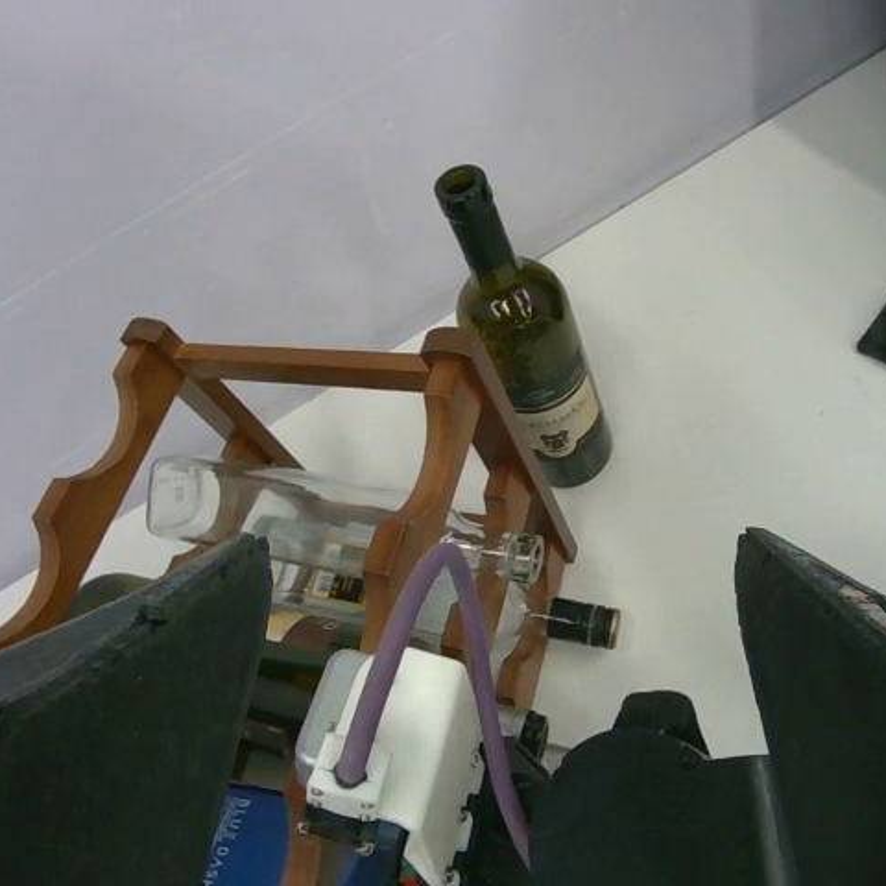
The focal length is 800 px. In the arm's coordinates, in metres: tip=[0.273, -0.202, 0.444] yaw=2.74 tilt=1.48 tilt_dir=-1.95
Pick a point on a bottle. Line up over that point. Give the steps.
Bottle: pixel (517, 314)
Spot straight below the gripper: (691, 847)
Error right in the image ≈ -0.054 m
Error up in the image ≈ 0.278 m
Image right, in the arm's axes = (cos(yaw), sin(yaw)) = (cos(2.74), sin(2.74)) = (-0.920, 0.391)
Image up, in the arm's axes = (-sin(yaw), cos(yaw)) = (-0.391, -0.920)
Move = error right × image right + error up × image up = -0.054 × (-0.920, 0.391) + 0.278 × (-0.391, -0.920) = (-0.059, -0.277) m
Goal = tip + move = (0.273, -0.202) + (-0.059, -0.277) = (0.214, -0.479) m
Distance to move = √((-0.059)² + (-0.277)²) = 0.283 m
Lined up before the move (within 0.02 m)? 0.283 ≥ 0.02, so no
